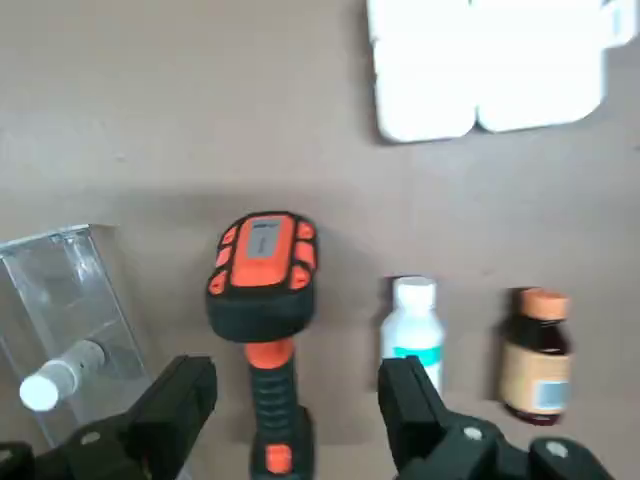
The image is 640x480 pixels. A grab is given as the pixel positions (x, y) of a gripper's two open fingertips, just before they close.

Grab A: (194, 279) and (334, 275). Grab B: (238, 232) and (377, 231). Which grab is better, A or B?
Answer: A

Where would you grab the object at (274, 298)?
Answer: [[193, 281], [335, 267]]

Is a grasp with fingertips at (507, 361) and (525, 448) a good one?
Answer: No

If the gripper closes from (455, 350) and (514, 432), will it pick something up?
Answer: No

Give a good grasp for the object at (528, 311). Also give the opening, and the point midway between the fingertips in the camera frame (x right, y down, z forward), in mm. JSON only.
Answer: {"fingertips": [[469, 396], [563, 415]], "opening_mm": 79, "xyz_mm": [154, 129, 305]}

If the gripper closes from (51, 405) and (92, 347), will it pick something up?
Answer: Yes

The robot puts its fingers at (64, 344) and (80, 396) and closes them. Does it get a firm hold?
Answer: Yes

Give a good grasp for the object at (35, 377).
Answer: [[34, 349], [98, 397]]

